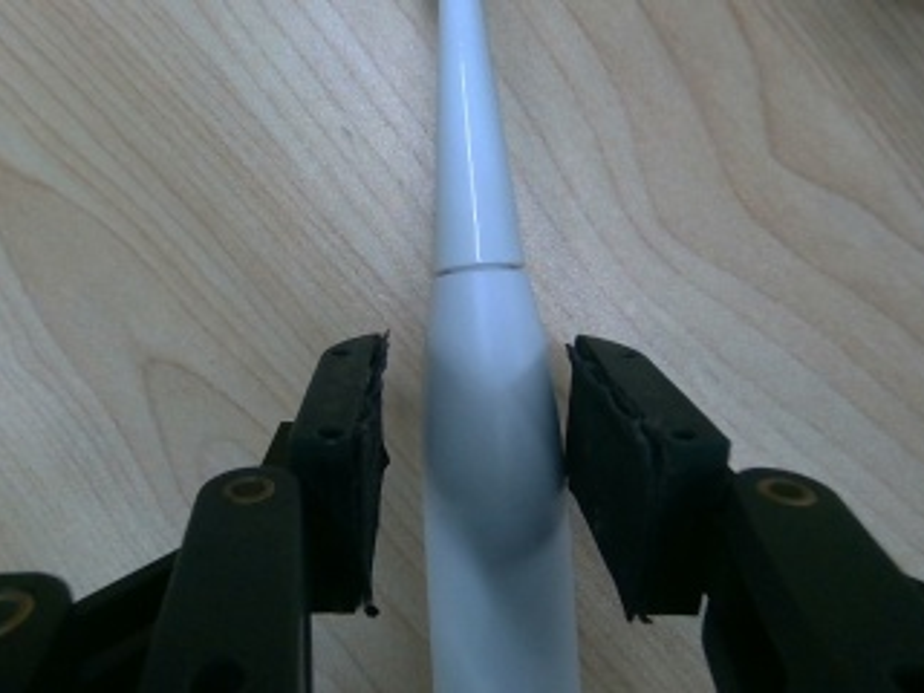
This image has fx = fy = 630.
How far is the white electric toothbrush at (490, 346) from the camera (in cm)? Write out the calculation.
Actual size ≈ 1.7 cm
Endpoints: (429, 350), (547, 344)
Size in the image = √((547 - 429)² + (350 - 344)²) = 118 px
Distance = focal length × actual size / size in the image = 630 × 1.7 / 118 = 9.1 cm
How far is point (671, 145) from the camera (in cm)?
11.8
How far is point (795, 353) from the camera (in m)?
0.117
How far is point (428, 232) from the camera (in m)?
0.121
